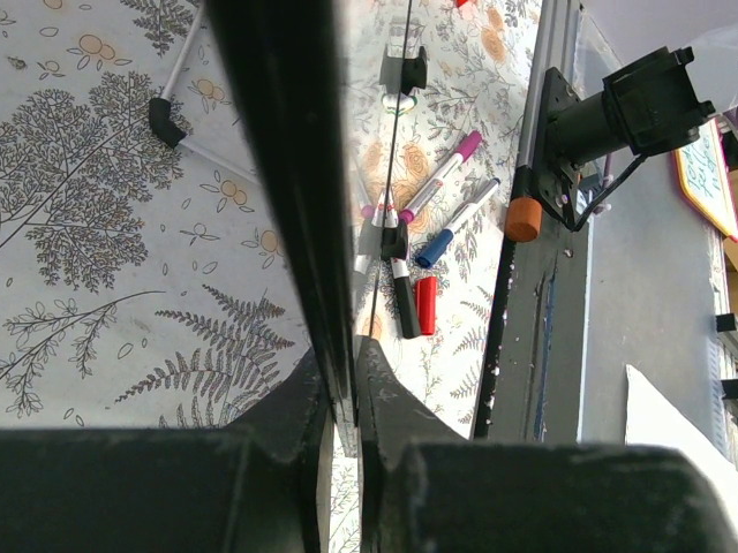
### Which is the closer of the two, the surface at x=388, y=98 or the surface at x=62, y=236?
the surface at x=62, y=236

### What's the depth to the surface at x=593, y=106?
around 499mm

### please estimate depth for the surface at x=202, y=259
around 253mm

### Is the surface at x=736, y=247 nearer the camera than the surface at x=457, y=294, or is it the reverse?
the surface at x=457, y=294

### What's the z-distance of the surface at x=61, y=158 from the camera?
around 219mm

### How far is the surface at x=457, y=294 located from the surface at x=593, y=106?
around 266mm

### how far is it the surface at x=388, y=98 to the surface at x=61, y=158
around 232mm

